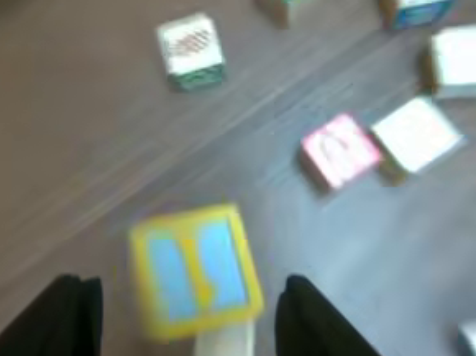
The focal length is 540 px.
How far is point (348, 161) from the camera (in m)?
0.296
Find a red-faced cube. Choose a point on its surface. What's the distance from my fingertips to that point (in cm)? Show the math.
Where the fingertips would meet: at (165, 304), depth ≈ 9.5 cm
Red-faced cube: at (340, 151), depth ≈ 29.7 cm
Ahead = object depth − fingertip depth = 29.7 − 9.5 = 20.2 cm
Right of the fingertips ≈ 9.5 cm
Down from the fingertips ≈ -1.4 cm
Straight-line distance = √(ahead² + right² + down²) = √(20.2² + 9.5² + (-1.4)²) = 22.4 cm
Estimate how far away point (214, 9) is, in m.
0.362
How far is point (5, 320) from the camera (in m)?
0.328
